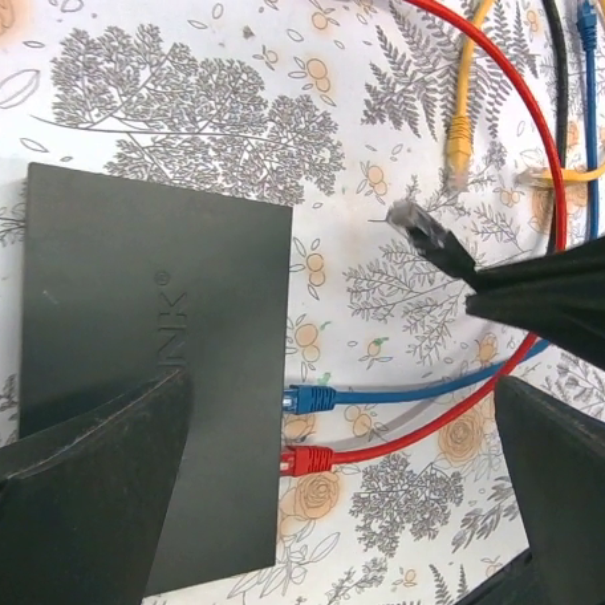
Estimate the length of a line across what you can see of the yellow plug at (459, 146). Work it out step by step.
Actual span: about 4.4 cm
Opposite edges: (459, 116), (459, 191)
Apparent span = 191 - 116 = 75 px
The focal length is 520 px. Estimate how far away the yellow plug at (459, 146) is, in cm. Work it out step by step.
Distance = focal length * actual span / apparent span = 520 * 4.4 / 75 = 30.5 cm
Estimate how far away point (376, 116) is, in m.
0.278
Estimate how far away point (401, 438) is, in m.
0.285
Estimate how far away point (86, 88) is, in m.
0.202
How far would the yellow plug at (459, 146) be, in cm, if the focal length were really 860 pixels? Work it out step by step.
Distance = focal length * actual span / apparent span = 860 * 4.4 / 75 = 50.5 cm
